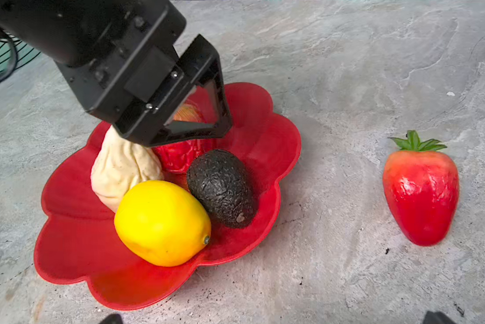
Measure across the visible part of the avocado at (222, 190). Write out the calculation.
Physical span: about 4.7 cm
Opposite edges: (203, 206), (247, 171)
Span in the image = sqrt((247 - 203)^2 + (206 - 171)^2) = 56 px
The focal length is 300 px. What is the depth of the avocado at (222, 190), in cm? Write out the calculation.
Distance from the camera = focal length * physical span / span in the image = 300 * 4.7 / 56 = 25.2 cm
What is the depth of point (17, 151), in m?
0.44
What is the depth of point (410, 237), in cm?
24.3
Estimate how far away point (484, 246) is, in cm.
23.8
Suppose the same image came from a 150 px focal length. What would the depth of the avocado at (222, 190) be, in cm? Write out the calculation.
Distance from the camera = focal length * physical span / span in the image = 150 * 4.7 / 56 = 12.6 cm
